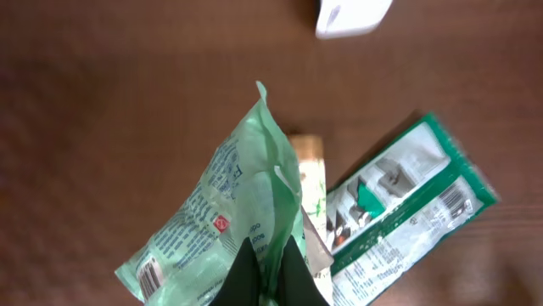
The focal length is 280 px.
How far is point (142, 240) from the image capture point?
1.028 ft

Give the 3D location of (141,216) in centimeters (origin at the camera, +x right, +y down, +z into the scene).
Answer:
(-15.1, 7.2, 31.6)

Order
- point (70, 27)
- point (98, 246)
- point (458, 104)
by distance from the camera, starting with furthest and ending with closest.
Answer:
point (458, 104)
point (70, 27)
point (98, 246)

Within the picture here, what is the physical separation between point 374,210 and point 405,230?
0.144 ft

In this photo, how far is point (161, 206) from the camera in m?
0.32

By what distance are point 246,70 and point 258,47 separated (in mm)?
35

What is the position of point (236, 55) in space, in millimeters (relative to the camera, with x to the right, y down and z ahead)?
(-46, -124, 349)

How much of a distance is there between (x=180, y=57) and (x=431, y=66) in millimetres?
332

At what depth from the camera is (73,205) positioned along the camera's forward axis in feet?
1.02

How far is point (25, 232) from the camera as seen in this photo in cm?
30.3

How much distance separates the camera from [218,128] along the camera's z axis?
33.6 cm

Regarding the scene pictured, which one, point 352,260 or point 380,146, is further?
point 380,146

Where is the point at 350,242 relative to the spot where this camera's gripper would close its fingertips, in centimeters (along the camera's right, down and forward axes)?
(9.3, 7.1, 22.7)

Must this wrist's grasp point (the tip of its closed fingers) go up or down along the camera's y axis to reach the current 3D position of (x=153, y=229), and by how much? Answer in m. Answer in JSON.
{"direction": "down", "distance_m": 0.054}

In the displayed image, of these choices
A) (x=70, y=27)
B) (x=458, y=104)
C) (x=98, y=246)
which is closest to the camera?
(x=98, y=246)

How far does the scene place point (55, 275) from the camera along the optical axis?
30.1 cm

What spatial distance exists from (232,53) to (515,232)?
1.413 ft

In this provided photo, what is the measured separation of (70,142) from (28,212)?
3.51 inches

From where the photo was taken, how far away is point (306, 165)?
295 mm

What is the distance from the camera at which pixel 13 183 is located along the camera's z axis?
308 millimetres

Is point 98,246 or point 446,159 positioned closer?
point 98,246

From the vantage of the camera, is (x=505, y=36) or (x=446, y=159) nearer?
(x=446, y=159)

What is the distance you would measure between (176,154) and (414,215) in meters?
0.29

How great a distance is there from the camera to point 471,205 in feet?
1.12

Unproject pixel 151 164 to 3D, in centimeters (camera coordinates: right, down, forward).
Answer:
(-14.3, 1.3, 32.4)

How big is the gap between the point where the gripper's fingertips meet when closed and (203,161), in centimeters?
25.0

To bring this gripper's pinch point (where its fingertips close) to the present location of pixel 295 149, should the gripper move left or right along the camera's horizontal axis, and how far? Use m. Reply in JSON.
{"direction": "right", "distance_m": 0.026}
